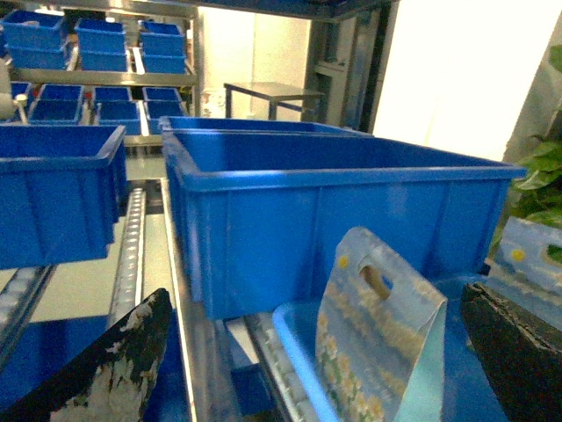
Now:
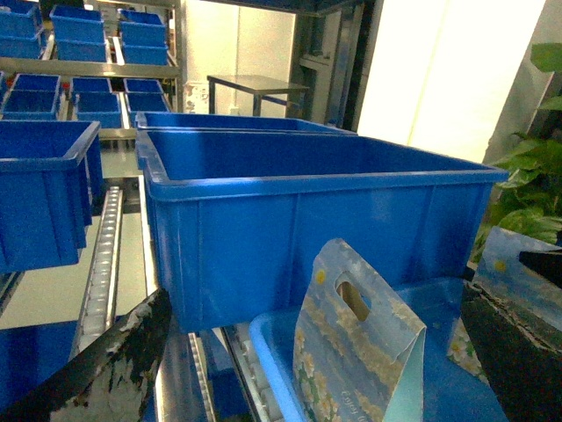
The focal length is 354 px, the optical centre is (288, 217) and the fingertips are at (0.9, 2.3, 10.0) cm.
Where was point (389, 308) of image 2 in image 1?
[411, 286]
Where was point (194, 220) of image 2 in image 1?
[223, 210]
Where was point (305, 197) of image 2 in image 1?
[326, 190]
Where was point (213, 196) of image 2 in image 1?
[241, 187]
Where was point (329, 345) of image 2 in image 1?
[352, 327]
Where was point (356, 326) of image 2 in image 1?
[379, 305]
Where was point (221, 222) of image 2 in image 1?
[248, 213]
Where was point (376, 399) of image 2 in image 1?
[398, 372]
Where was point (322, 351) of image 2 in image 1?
[345, 332]
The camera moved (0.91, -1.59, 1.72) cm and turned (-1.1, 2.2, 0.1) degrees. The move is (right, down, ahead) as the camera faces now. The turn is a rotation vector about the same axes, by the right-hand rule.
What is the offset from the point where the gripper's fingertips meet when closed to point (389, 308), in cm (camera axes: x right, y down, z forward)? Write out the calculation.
Match in image 1: (411, 286)
Lens distortion: small
With the camera's turn undone = (411, 286) rotated by (1.1, -2.2, -0.1) degrees = (396, 278)
Parallax in y = 278 - 308 = -30 px
Pixels from centre = 278 - 217 = 61 px
Depth = (focal length × move down - pixels from centre × move ahead) / parallax = (354 × (-1.59) - 61 × 1.72) / (-30) = (-562.86 - 104.92) / (-30) = -667.78 / (-30) = 22.3 cm
Right of the camera = (x - centre x) × depth / focal length = (389 - 288) × 22.3 / 354 = 6.4 cm
Down from the camera = (y - centre y) × depth / focal length = (308 - 217) × 22.3 / 354 = 5.7 cm
Offset = (right, down, depth) - fingertips = (6.4, 5.7, 22.3) - (0.9, 2.3, 10.0) = (5.5, 3.4, 12.3) cm
Is that point where the fingertips would close? no
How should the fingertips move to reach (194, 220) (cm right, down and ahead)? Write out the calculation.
Match in image 1: (223, 210)
Lens distortion: small
With the camera's turn undone = (223, 210) rotated by (1.1, -2.2, -0.1) degrees = (209, 203)
Parallax in y = 203 - 220 = -17 px
Pixels from centre = 203 - 217 = -14 px
Depth = (focal length × move down - pixels from centre × move ahead) / parallax = (354 × (-1.59) - (-14) × 1.72) / (-17) = (-562.86 - (-24.08)) / (-17) = -538.78 / (-17) = 31.7 cm
Right of the camera = (x - centre x) × depth / focal length = (194 - 288) × 31.7 / 354 = -8.4 cm
Down from the camera = (y - centre y) × depth / focal length = (220 - 217) × 31.7 / 354 = 0.3 cm
Offset = (right, down, depth) - fingertips = (-8.4, 0.3, 31.7) - (0.9, 2.3, 10.0) = (-9.3, -2.0, 21.7) cm
Is that point where the fingertips would close? no
